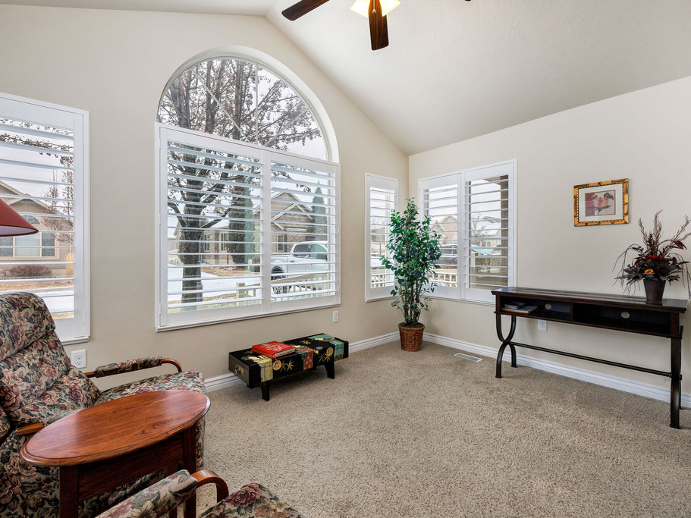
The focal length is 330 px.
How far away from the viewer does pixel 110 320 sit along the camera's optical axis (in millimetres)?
2391

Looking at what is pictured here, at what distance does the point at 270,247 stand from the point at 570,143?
9.93 feet

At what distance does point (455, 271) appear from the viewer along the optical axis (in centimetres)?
405

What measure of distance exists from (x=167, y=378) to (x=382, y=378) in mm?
1876

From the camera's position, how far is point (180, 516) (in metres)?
1.53

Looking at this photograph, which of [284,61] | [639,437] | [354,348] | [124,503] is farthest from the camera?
[354,348]

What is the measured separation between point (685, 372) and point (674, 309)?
2.51 feet

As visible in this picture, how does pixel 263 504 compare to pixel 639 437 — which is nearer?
pixel 263 504

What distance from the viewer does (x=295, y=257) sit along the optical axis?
342 centimetres

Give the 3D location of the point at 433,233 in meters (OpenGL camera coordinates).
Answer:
(1.12, 0.32, -4.20)

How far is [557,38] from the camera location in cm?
254

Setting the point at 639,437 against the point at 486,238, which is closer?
the point at 639,437

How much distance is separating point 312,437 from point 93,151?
249 cm

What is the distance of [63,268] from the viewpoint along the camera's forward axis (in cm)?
222

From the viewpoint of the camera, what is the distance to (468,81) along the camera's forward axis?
3.15 metres

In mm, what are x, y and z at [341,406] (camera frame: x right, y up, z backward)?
(-29, -1158, -2578)

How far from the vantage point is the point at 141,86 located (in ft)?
8.24

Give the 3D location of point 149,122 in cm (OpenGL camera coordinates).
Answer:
(-152, 106, -255)

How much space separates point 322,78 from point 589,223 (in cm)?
306

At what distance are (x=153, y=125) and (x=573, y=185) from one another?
12.2 feet

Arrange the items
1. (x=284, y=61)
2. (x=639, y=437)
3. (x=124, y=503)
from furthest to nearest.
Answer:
(x=284, y=61) → (x=639, y=437) → (x=124, y=503)

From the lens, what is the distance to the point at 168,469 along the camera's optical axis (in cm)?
136
